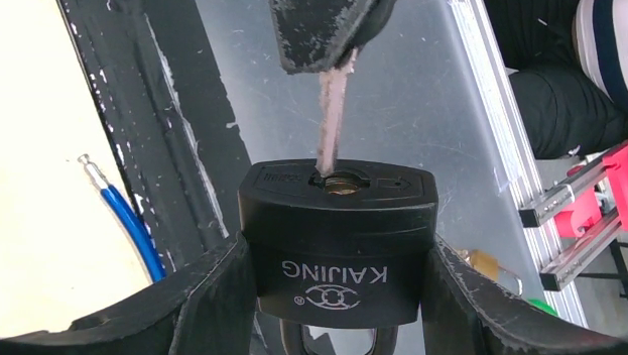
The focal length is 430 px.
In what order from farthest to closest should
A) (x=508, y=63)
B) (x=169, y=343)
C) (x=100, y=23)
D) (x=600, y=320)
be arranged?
1. (x=600, y=320)
2. (x=508, y=63)
3. (x=100, y=23)
4. (x=169, y=343)

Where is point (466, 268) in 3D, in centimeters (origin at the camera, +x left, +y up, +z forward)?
(-3.7, -2.2, 10.2)

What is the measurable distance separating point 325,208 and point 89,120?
0.339 metres

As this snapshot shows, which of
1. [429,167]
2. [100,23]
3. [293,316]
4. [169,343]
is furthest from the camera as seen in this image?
[429,167]

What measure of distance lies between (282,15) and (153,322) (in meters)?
0.071

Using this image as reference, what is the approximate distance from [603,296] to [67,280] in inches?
105.94

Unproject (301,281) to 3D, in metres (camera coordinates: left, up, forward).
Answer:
(0.003, -0.030, 0.129)

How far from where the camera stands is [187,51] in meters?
0.430

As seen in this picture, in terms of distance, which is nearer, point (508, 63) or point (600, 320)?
point (508, 63)

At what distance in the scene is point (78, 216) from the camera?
0.374 m

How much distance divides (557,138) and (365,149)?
47.5 cm

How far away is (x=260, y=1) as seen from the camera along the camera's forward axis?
1.567ft

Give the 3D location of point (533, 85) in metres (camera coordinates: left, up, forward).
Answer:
(-0.412, 0.173, 0.764)

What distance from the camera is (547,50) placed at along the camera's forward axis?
870mm

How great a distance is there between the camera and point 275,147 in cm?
46.1

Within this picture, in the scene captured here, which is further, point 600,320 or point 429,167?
point 600,320

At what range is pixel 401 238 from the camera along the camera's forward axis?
118 mm

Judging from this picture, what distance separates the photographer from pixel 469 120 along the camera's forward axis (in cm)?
62.5

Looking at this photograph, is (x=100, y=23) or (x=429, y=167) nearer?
(x=100, y=23)

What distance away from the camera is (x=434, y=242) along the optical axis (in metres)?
0.123

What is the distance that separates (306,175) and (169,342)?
0.209ft

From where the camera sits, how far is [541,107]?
74.9cm

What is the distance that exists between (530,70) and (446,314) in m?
0.853
